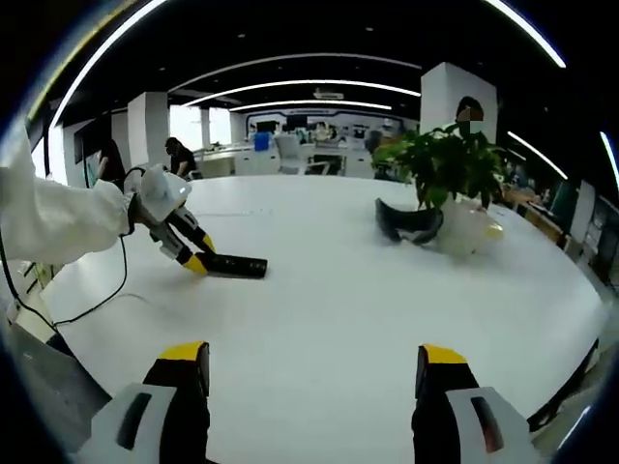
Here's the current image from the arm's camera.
Find the real distance, not the image one, between the potted green plant located at [450, 169] and the white table located at [329, 319]. Answer in cm. Round it.
Answer: Approximately 41 centimetres
what depth is the white table located at [329, 319] at
Answer in cm. Round it.
Answer: Approximately 27 centimetres
what depth is the potted green plant located at [450, 169] at
Answer in cm. Round it.
Answer: Approximately 36 centimetres
How far does point [335, 329] lie from the point of view of this shot (cm)? Round it.
Answer: Approximately 26 centimetres
Camera-to-point [192, 110] range (cm)? Round it.
Answer: Approximately 375 centimetres
Where along the depth axis is point [378, 235], counting from the camera (cm)? Round it.
Answer: Approximately 49 centimetres
